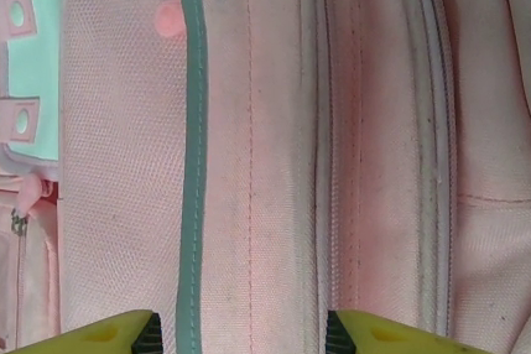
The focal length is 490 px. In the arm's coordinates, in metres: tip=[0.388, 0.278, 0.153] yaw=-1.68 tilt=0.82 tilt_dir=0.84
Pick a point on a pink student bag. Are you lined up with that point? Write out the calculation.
Pink student bag: at (292, 83)
Where the gripper would land if it went straight down: (390, 267)
Error right in the picture ~ -0.025 m
Error up in the picture ~ 0.055 m
Picture right, in the arm's axes = (cos(yaw), sin(yaw)) = (cos(-1.68), sin(-1.68)) = (-0.109, -0.994)
Picture up, in the arm's axes = (-sin(yaw), cos(yaw)) = (0.994, -0.109)
Move = error right * picture right + error up * picture up = -0.025 * (-0.109, -0.994) + 0.055 * (0.994, -0.109) = (0.057, 0.019) m
Target = tip + move = (0.388, 0.278) + (0.057, 0.019) = (0.445, 0.297) m
Distance to move = sqrt(0.057**2 + 0.019**2) = 0.060 m
Lined up (within 0.02 m)? 0.060 >= 0.02, so no
